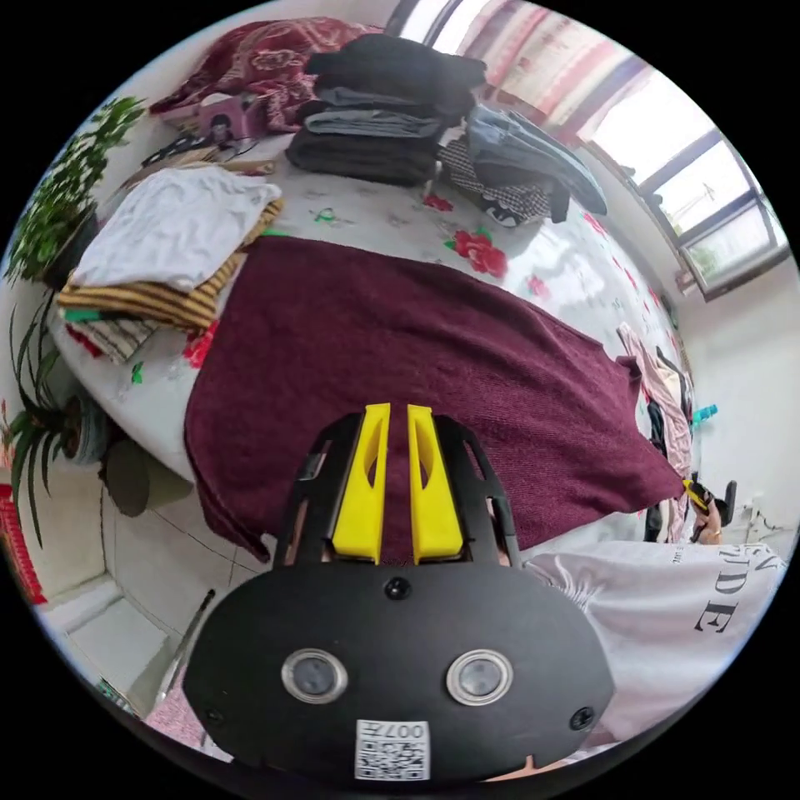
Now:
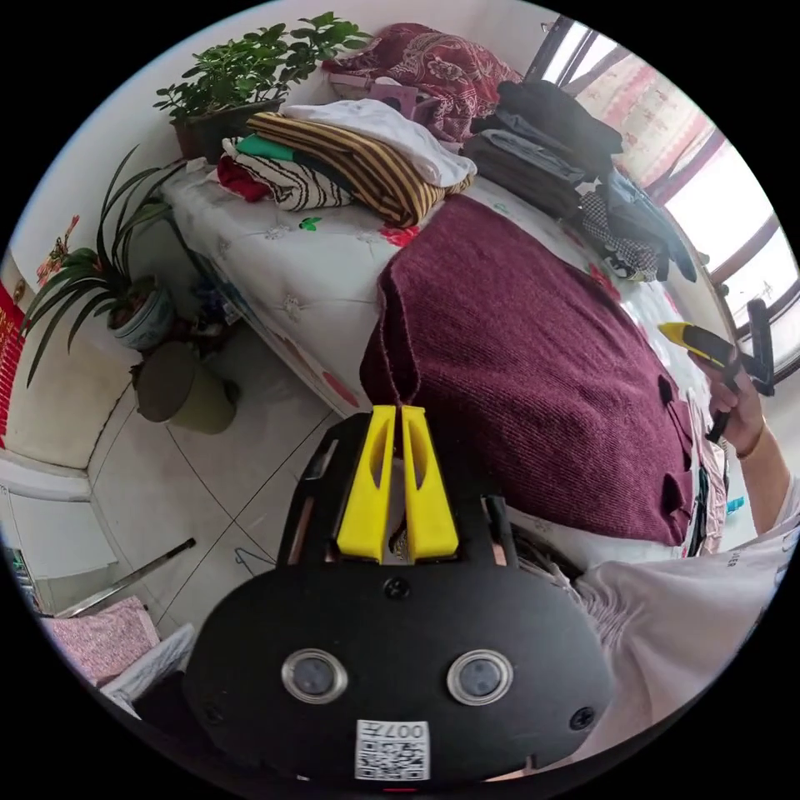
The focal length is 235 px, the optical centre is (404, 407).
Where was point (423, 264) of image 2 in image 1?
[212, 392]
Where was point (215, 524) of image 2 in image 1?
[221, 570]
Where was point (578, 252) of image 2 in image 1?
[441, 223]
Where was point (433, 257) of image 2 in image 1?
[224, 371]
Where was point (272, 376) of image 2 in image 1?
hidden
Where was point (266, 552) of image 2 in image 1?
hidden
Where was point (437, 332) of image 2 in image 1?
[237, 465]
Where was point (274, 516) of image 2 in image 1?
hidden
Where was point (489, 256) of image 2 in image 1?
[283, 324]
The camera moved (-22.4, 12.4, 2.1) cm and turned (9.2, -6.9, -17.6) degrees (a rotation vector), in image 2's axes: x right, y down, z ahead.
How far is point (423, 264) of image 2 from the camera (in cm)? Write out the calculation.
Match in image 1: (212, 392)
Lens distortion: too large to triangulate
Estimated depth ≈ 25.6 cm
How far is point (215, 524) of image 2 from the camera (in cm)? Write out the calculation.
Match in image 1: (221, 570)
Lens distortion: too large to triangulate
Estimated depth ≈ 79.6 cm
